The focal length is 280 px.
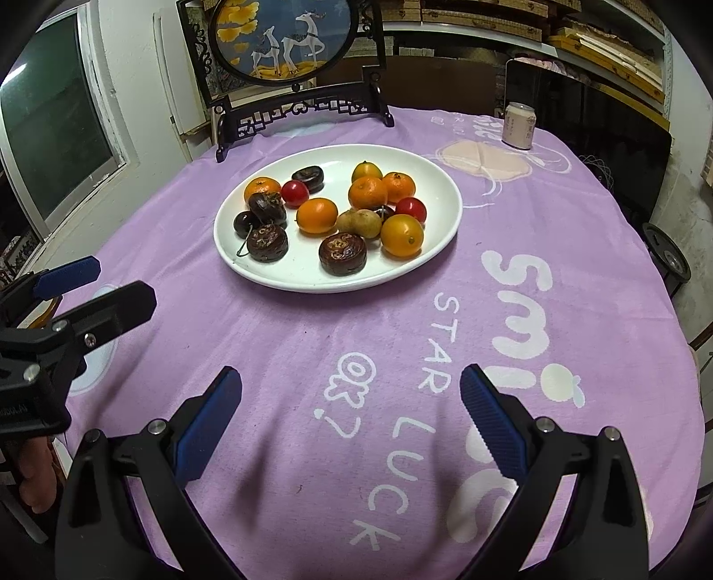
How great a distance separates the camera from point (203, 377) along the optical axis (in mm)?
181

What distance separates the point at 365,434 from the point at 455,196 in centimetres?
22.5

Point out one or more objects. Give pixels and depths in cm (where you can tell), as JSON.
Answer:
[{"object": "white oval plate", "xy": [293, 276]}, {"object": "black-framed round deer screen", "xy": [284, 39]}, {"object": "pink drink can", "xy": [518, 125], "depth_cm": 37.6}]

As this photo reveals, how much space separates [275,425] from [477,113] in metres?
1.287

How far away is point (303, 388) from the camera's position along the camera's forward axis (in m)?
0.174

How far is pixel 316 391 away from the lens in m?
0.173

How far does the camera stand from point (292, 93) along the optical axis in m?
0.471

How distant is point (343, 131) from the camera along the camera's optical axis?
19.50 inches

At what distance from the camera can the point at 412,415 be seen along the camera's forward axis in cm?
15.6

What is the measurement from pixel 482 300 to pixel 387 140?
372mm

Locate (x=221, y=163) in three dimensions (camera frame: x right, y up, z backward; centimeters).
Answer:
(-27.4, 26.8, -48.0)

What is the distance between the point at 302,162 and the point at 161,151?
126.6 centimetres

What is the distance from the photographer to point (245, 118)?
0.496 metres

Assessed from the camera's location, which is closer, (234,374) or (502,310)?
(234,374)

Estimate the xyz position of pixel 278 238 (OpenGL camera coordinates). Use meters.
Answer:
(-0.068, 0.049, -0.239)

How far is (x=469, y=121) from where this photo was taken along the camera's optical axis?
20.31 inches

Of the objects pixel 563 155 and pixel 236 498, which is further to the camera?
pixel 563 155

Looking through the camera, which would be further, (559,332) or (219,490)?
(559,332)
